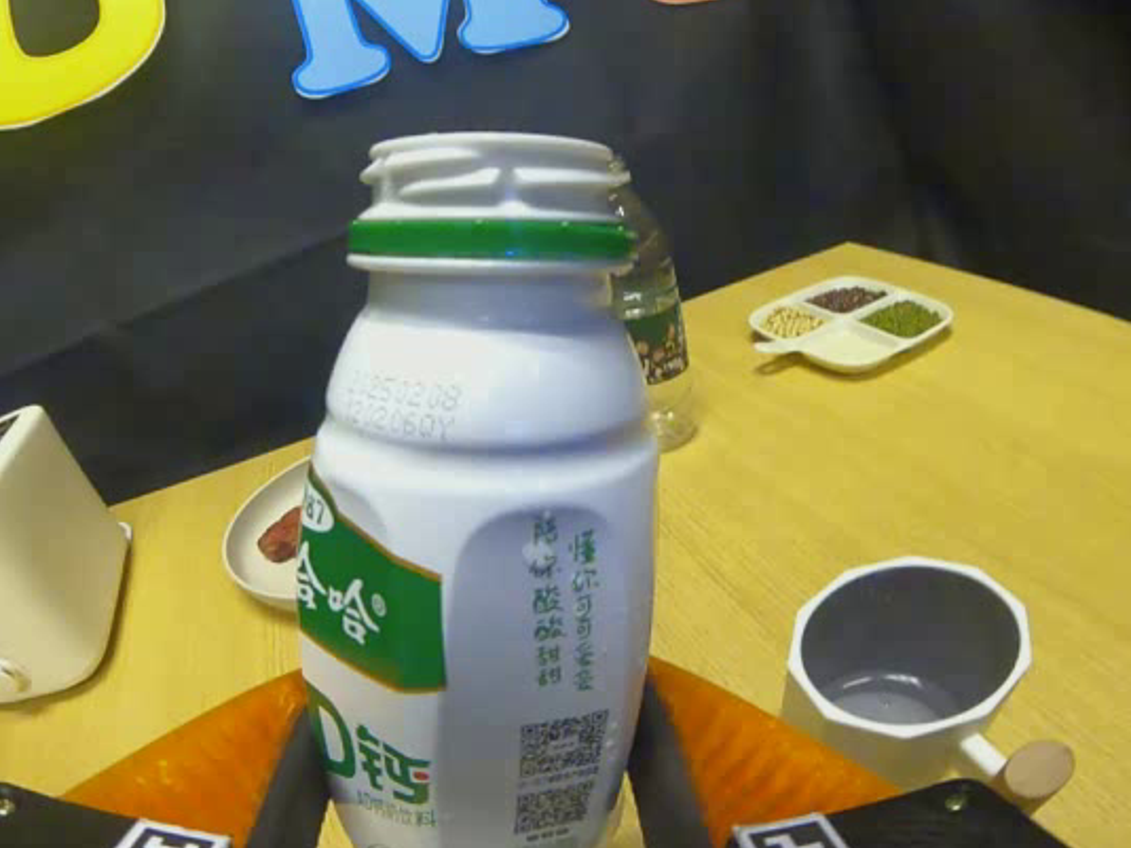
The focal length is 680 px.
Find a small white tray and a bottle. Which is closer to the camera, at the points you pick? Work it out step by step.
Small white tray: pixel (853, 345), depth ≈ 49.8 cm
Bottle: pixel (485, 457), depth ≈ 8.1 cm
Compare the depths: 8.1 < 49.8
Closer to the camera: bottle
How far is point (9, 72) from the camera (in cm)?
50.3
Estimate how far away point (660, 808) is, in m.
0.086
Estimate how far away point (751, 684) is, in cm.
25.6
